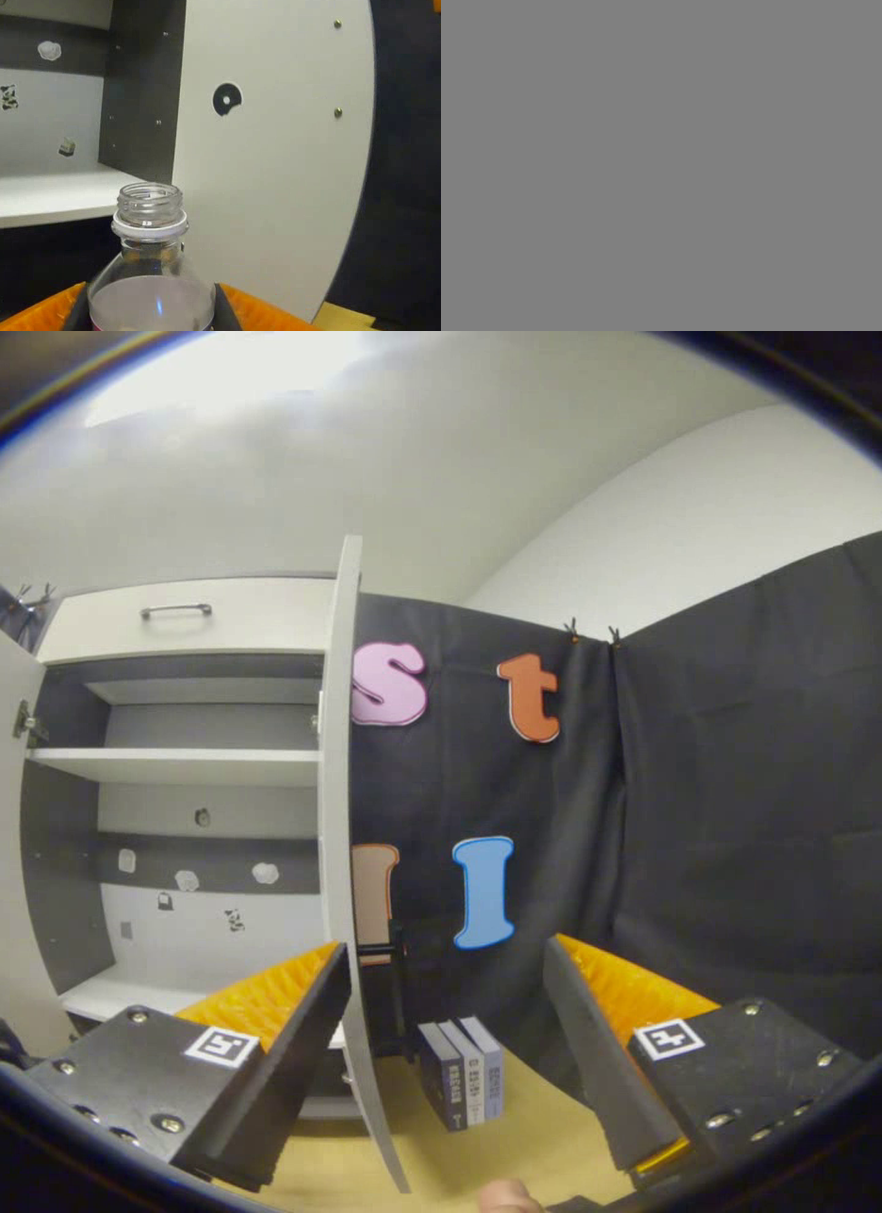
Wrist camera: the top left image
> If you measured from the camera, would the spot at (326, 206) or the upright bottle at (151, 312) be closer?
the upright bottle at (151, 312)
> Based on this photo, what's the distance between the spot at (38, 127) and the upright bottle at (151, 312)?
approximately 20.2 inches
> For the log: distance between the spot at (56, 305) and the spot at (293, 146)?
approximately 9.9 inches
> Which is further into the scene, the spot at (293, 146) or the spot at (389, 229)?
the spot at (389, 229)
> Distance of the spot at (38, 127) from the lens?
approximately 19.2 inches
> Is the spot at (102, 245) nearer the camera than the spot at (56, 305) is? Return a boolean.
false
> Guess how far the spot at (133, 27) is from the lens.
approximately 19.0 inches
